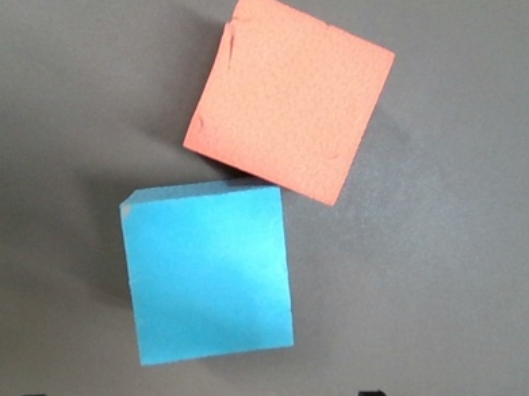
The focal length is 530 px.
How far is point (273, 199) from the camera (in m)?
0.191
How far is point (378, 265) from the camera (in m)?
0.256
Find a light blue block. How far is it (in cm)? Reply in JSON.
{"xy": [204, 242], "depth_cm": 19.1}
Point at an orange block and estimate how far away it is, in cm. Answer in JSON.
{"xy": [295, 85], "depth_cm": 18.5}
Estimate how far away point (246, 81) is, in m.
0.183
